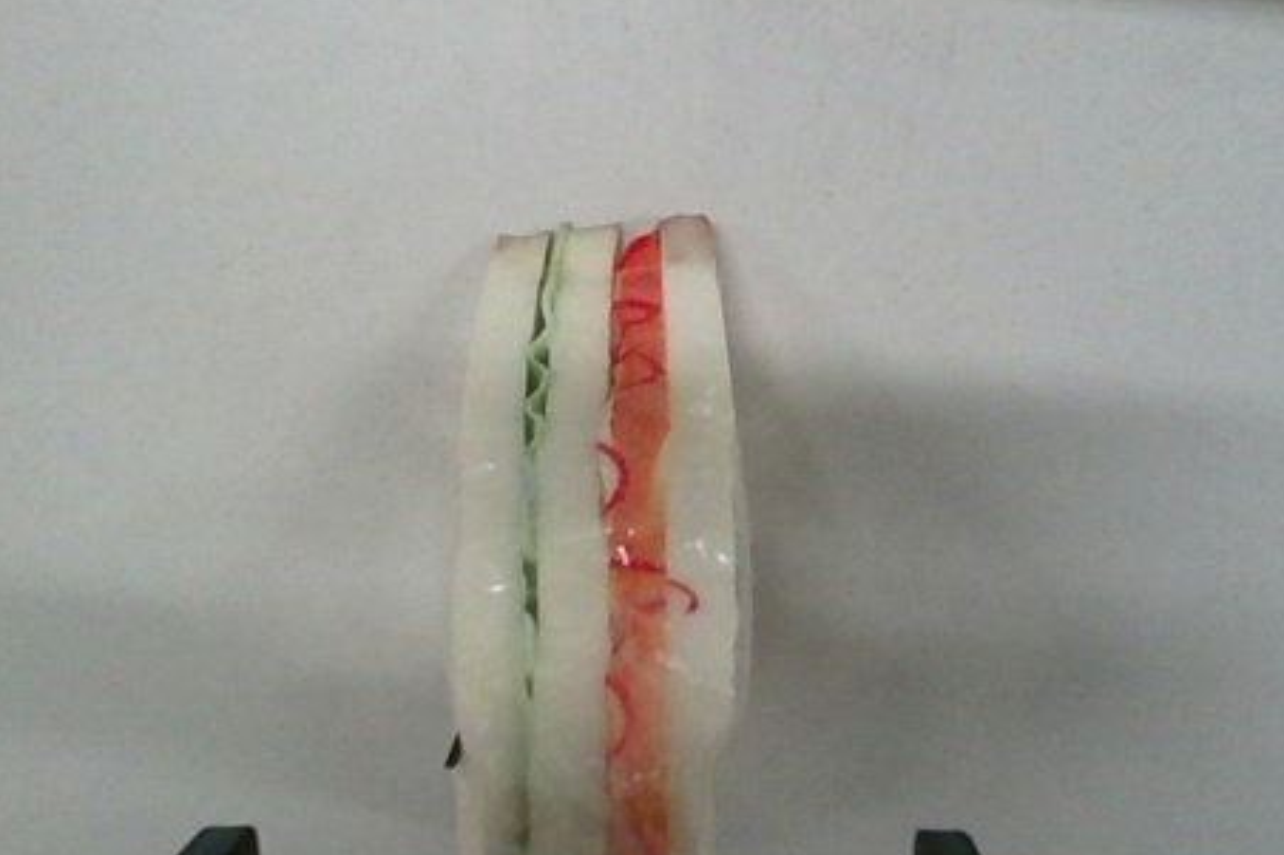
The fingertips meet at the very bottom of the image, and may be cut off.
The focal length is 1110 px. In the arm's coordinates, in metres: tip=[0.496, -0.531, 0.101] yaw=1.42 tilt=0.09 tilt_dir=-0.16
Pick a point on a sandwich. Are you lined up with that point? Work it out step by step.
Sandwich: pixel (606, 620)
Spot straight below the gripper: (600, 813)
Gap right in the image: about 0.001 m
Gap up in the image: about 0.028 m
Image right, in the arm's axes = (cos(yaw), sin(yaw)) = (cos(1.42), sin(1.42)) = (0.150, 0.989)
Image up, in the arm's axes = (-sin(yaw), cos(yaw)) = (-0.989, 0.150)
Move = gap right * image right + gap up * image up = 0.001 * (0.150, 0.989) + 0.028 * (-0.989, 0.150) = (-0.028, 0.005) m
New position = tip + move = (0.496, -0.531) + (-0.028, 0.005) = (0.468, -0.526) m
Distance to move = sqrt((-0.028)^2 + 0.005^2) = 0.028 m
Lined up (within 0.02 m)? 0.028 >= 0.02, so no
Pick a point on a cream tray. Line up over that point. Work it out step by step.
Cream tray: pixel (1123, 308)
Spot straight below the gripper: (600, 813)
Gap right in the image: about 0.110 m
Gap up in the image: about 0.070 m
Image right, in the arm's axes = (cos(yaw), sin(yaw)) = (cos(1.42), sin(1.42)) = (0.150, 0.989)
Image up, in the arm's axes = (-sin(yaw), cos(yaw)) = (-0.989, 0.150)
Move = gap right * image right + gap up * image up = 0.110 * (0.150, 0.989) + 0.070 * (-0.989, 0.150) = (-0.053, 0.119) m
New position = tip + move = (0.496, -0.531) + (-0.053, 0.119) = (0.443, -0.412) m
Distance to move = sqrt((-0.053)^2 + 0.119^2) = 0.130 m
Lined up already (within 0.02 m)? 0.130 >= 0.02, so no
